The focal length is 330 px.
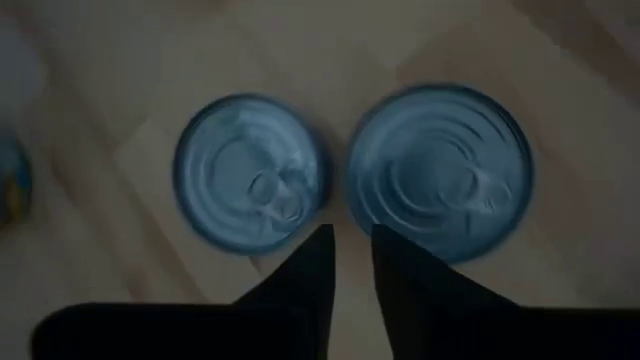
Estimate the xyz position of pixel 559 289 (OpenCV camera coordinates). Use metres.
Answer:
(0.124, 0.056, 0.167)

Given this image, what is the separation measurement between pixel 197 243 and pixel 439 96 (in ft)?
0.560

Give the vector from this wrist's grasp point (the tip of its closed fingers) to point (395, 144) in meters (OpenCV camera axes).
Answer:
(0.024, -0.036, 0.044)

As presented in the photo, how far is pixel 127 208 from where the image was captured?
8.84 inches

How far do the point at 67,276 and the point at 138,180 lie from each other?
9.6cm

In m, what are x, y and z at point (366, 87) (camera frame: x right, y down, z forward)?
(0.026, -0.055, 0.187)

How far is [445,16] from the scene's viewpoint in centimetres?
17.6

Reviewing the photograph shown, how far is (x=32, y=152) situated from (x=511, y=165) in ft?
1.048

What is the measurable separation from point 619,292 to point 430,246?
10.3 cm

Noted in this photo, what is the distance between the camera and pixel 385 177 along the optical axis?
15.5 centimetres

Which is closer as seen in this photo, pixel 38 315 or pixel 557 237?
pixel 557 237

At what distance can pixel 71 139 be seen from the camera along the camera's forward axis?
234 mm

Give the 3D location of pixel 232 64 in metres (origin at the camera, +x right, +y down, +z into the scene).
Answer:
(-0.057, -0.074, 0.204)

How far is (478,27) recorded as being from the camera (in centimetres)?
17.3

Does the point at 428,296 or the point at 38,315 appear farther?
the point at 38,315

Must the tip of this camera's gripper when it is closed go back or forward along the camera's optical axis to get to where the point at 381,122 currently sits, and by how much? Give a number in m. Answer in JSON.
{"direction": "forward", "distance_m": 0.046}

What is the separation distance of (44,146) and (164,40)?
125 millimetres

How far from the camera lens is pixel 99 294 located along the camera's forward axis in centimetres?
23.2

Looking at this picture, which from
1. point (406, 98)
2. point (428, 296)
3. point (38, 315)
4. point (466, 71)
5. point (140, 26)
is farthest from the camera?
point (38, 315)

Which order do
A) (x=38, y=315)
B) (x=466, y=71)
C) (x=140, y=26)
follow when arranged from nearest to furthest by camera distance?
(x=466, y=71) → (x=140, y=26) → (x=38, y=315)

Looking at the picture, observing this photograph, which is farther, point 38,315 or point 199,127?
point 38,315

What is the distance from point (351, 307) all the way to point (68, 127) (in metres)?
0.237

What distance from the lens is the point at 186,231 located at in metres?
0.215

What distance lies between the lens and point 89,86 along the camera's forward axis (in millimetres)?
229

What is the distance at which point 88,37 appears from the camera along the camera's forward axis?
0.228m

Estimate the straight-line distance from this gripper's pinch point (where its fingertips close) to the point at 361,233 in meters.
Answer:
0.082

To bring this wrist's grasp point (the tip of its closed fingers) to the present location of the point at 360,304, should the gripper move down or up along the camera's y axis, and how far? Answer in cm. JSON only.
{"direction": "down", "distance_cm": 5.4}
